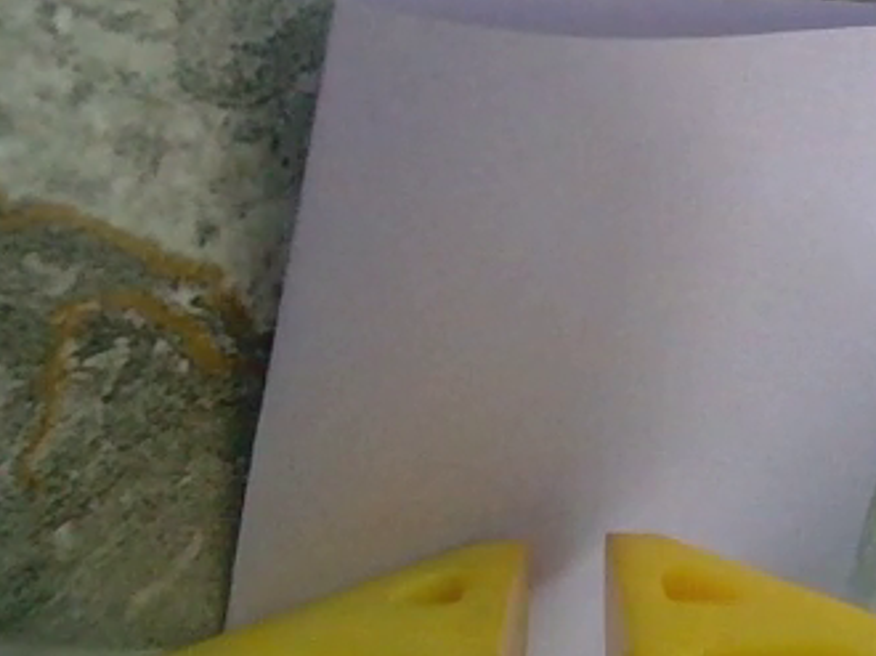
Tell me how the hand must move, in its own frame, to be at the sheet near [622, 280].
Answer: 5 millimeters to the right, then 28 millimeters up, then 7 millimeters forward
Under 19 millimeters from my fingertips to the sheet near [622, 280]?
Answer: no
